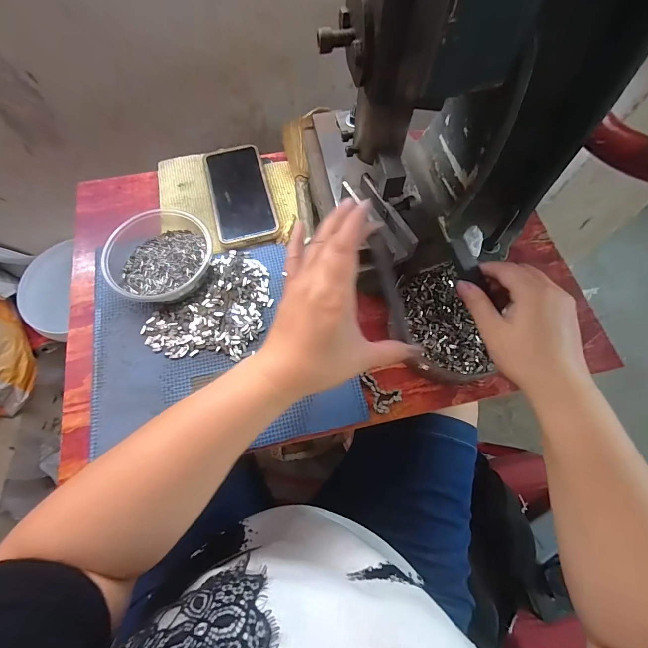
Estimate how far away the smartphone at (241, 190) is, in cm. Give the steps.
Edge pixels: (234, 147), (253, 244)
True size across the view ≈ 12.7 cm
Size in the image = √((253 − 234)² + (244 − 147)²) = 99 px
Focal length ≈ 330 px
Depth = focal length × true size / size in the image = 330 × 12.7 / 99 = 42.3 cm
